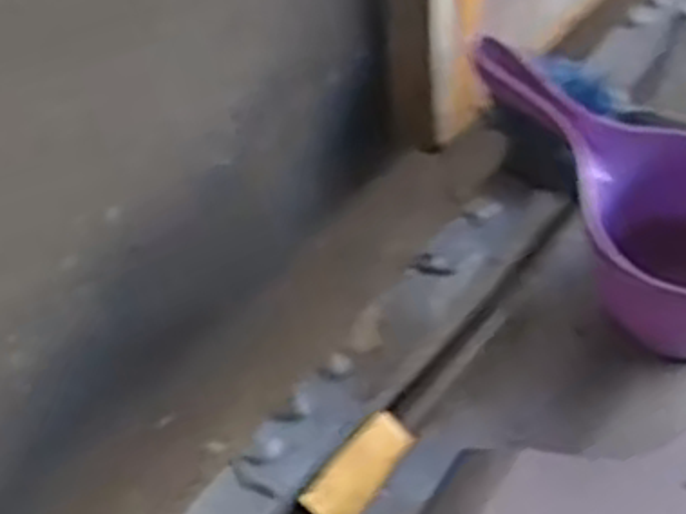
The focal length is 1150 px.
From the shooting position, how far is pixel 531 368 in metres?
0.81

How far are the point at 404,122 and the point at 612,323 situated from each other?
28.0cm

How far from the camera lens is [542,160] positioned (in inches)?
36.37

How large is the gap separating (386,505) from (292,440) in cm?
8.4

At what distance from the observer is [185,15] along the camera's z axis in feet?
2.44

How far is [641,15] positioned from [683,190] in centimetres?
38.3

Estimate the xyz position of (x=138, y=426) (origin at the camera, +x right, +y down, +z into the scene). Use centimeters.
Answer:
(-15.4, 13.2, 90.8)

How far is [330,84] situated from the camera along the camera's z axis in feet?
3.00

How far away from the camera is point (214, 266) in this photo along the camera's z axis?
0.91 m

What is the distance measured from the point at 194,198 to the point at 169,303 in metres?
0.09

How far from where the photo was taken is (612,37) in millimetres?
1065

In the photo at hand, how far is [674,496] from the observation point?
669mm

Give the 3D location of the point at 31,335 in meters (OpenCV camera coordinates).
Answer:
(-0.193, 0.052, 0.765)

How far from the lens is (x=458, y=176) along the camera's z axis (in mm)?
1126

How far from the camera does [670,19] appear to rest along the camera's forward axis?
1.08 meters

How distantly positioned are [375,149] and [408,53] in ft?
0.35

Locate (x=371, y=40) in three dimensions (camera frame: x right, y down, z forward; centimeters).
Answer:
(2.6, -16.6, 92.9)
